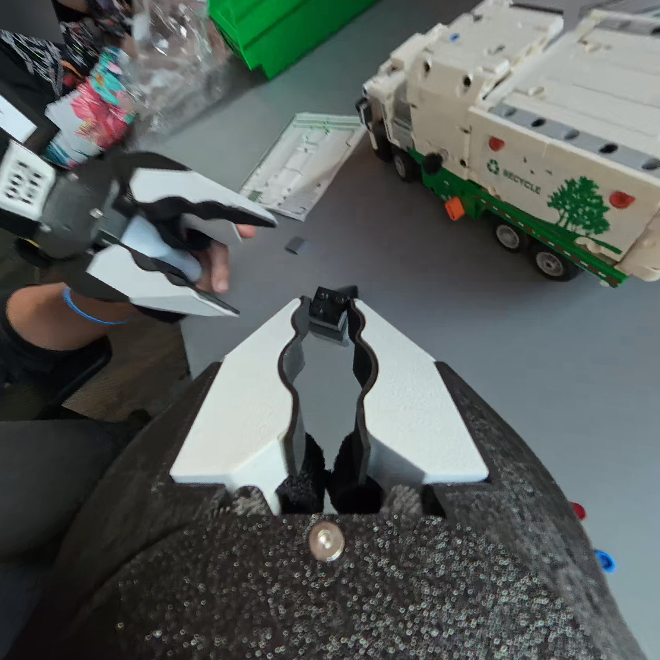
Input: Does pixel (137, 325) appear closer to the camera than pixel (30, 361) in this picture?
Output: No.
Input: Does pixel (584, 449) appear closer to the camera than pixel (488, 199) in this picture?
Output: Yes.
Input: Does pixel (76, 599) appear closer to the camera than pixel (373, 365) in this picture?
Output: Yes.
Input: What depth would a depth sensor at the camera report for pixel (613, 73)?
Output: Approximately 5.3 inches.
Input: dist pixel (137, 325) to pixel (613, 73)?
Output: Approximately 69.2 inches.
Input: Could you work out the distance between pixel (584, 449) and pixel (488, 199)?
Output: Approximately 5.9 inches.
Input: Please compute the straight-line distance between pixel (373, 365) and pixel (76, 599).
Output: Approximately 3.0 inches.
